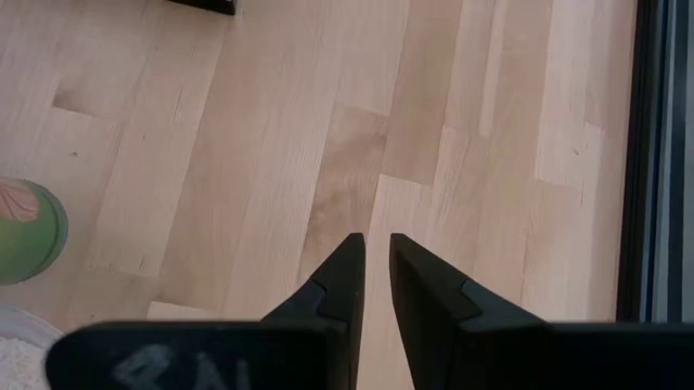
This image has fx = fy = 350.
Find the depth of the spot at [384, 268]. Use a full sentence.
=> Looking through the camera, the spot at [384, 268] is about 10.7 inches away.
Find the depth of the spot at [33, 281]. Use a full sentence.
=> Looking through the camera, the spot at [33, 281] is about 8.7 inches away.
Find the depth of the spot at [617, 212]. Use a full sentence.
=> Looking through the camera, the spot at [617, 212] is about 12.9 inches away.
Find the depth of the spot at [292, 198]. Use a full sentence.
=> Looking through the camera, the spot at [292, 198] is about 10.4 inches away.
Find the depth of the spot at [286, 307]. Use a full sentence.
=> Looking through the camera, the spot at [286, 307] is about 2.5 inches away.
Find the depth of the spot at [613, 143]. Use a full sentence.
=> Looking through the camera, the spot at [613, 143] is about 13.2 inches away.
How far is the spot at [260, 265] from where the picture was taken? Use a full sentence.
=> In this image, the depth of the spot at [260, 265] is roughly 9.9 inches.
